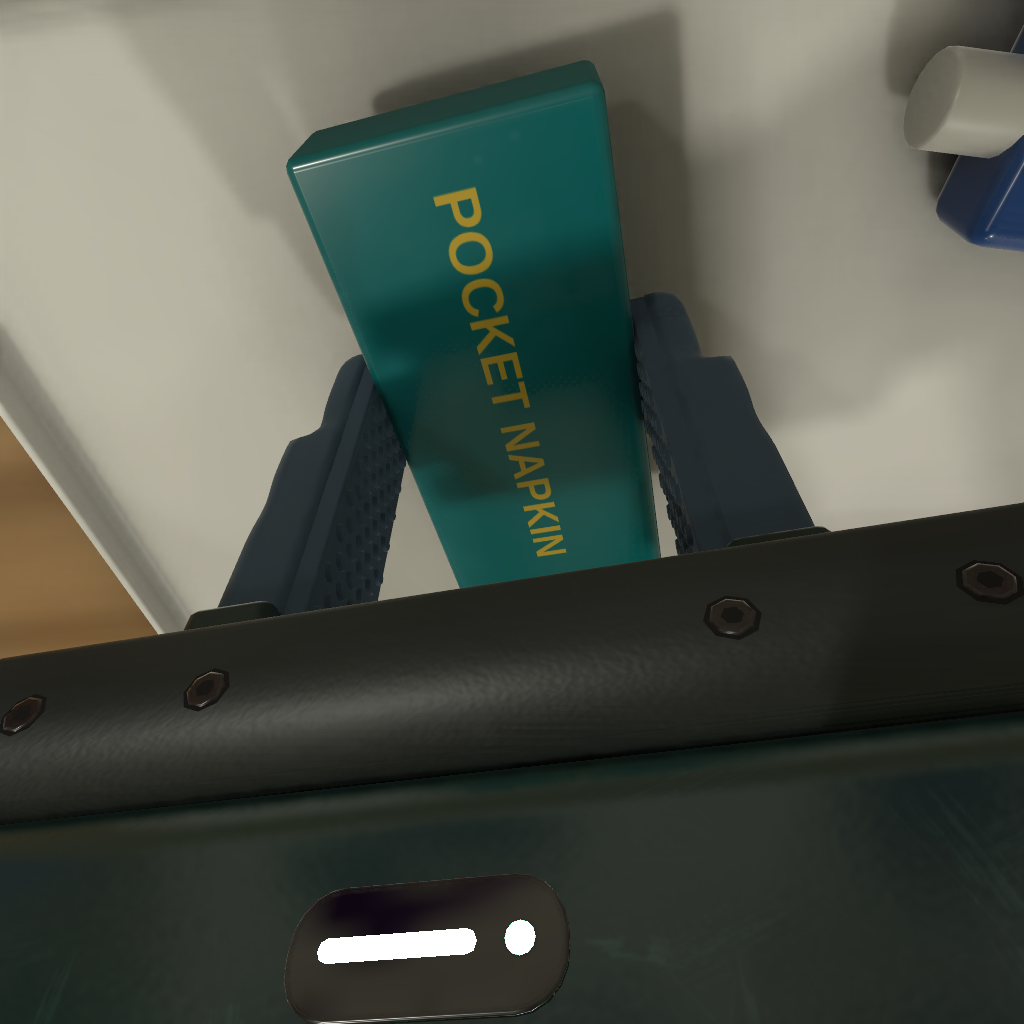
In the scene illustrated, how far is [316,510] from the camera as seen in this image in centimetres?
10.8

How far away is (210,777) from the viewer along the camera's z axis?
59 millimetres

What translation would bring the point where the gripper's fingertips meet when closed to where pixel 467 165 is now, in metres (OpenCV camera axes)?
(-0.007, -0.022, -0.042)

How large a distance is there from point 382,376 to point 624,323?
4.7cm

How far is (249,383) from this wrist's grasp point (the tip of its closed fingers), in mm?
73

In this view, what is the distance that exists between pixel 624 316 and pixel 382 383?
48mm

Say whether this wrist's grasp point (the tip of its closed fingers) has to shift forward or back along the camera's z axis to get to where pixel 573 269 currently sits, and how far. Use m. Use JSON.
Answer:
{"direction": "back", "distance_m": 0.032}

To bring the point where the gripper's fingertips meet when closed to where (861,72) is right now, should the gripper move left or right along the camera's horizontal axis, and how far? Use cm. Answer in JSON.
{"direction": "right", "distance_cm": 6.6}

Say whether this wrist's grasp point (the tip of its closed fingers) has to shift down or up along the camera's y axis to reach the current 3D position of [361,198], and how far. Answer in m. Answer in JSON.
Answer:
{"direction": "up", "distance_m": 0.019}

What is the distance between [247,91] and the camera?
0.436 feet

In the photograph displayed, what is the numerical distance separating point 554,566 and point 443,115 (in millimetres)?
99

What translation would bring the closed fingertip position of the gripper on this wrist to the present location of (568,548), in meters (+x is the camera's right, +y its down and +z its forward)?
(0.013, 0.041, 0.013)

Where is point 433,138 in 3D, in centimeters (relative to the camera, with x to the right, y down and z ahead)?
(-1.2, -5.7, 10.4)

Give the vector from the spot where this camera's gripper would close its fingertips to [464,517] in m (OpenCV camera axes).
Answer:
(-0.011, 0.033, 0.007)

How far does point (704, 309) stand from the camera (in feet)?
0.528

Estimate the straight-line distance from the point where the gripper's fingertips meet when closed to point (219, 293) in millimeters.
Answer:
72

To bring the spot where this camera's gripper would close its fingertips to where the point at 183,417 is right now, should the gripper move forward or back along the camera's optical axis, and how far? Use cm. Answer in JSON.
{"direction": "forward", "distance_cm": 3.4}

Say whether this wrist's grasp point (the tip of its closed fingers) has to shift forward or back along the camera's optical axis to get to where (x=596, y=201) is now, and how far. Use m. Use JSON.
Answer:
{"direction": "back", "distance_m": 0.039}

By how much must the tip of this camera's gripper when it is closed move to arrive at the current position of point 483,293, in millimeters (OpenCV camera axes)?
(-5, -7, -29)

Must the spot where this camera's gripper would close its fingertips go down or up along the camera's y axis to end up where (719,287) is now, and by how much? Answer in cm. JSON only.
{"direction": "up", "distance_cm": 2.0}
